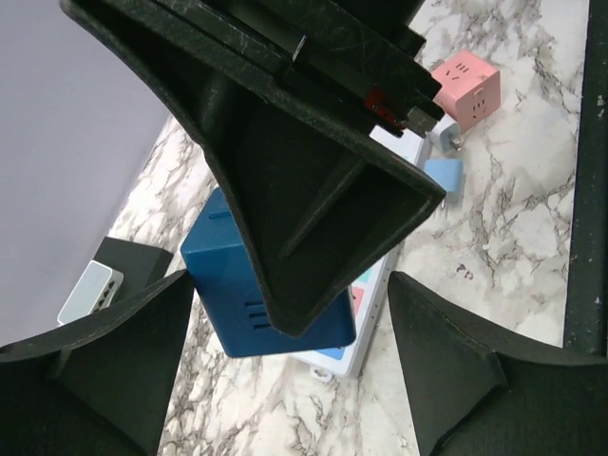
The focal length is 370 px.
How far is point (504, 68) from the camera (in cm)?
47.2
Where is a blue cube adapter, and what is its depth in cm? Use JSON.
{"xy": [214, 252], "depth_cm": 13.4}
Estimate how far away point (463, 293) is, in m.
0.376
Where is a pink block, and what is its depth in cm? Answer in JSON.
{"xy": [469, 94], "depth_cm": 41.2}
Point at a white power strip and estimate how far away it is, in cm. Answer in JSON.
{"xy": [98, 285], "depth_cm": 55.9}
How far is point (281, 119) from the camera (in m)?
0.100
